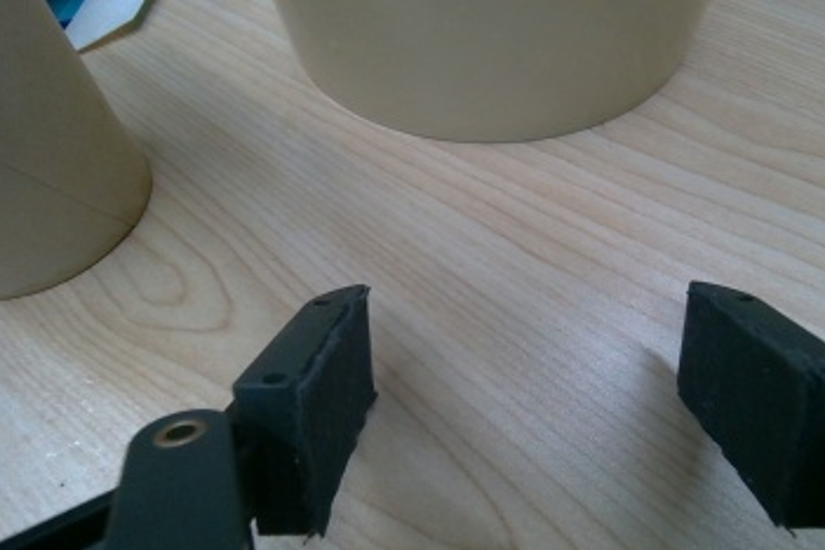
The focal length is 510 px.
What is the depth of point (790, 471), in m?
0.062
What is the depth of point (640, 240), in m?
0.124
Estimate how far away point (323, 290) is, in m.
0.118
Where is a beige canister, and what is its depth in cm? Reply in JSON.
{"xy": [457, 69], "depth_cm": 12.1}
